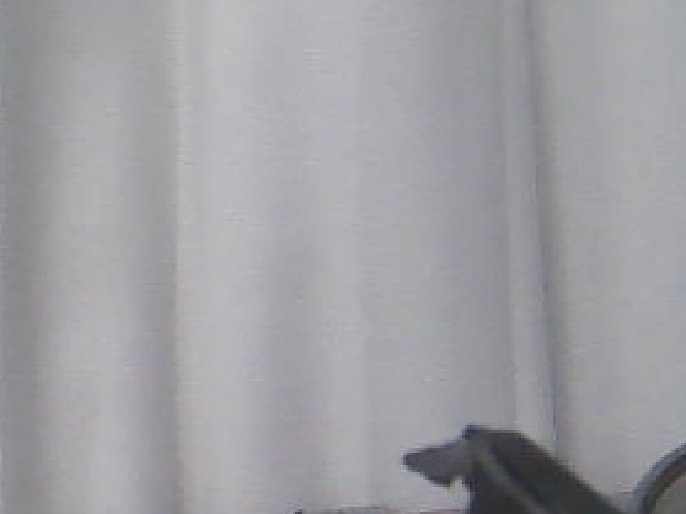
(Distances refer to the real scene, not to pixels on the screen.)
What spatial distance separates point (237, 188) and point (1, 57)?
0.438 ft

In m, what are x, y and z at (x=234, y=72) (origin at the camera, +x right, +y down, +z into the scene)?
(-0.054, -0.092, 0.602)

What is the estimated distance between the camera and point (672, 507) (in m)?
0.336

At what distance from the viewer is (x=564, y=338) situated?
668 mm

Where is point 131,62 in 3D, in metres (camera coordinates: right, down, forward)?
(-0.107, -0.099, 0.606)

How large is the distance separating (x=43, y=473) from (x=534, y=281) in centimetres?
27.6

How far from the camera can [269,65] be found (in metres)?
0.600

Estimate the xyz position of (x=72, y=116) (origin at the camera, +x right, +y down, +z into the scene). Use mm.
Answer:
(-136, -71, 600)

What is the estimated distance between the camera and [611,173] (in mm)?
651

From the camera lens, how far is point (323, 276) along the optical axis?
625 mm

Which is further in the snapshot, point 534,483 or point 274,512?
point 274,512

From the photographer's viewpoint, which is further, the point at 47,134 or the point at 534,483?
the point at 47,134

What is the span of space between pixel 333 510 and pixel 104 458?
12.6cm

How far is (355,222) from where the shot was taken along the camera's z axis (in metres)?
0.619

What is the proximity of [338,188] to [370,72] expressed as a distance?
0.060 metres

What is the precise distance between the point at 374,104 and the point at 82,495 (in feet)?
0.836

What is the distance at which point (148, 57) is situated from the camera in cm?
60.8

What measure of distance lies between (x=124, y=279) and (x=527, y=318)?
212 mm

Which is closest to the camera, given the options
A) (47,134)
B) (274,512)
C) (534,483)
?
(534,483)

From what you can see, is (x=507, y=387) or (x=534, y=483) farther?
(x=507, y=387)

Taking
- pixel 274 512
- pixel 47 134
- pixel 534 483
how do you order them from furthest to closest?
pixel 274 512
pixel 47 134
pixel 534 483

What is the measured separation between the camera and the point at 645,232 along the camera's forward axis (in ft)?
2.156

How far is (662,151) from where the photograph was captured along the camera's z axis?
2.126 feet
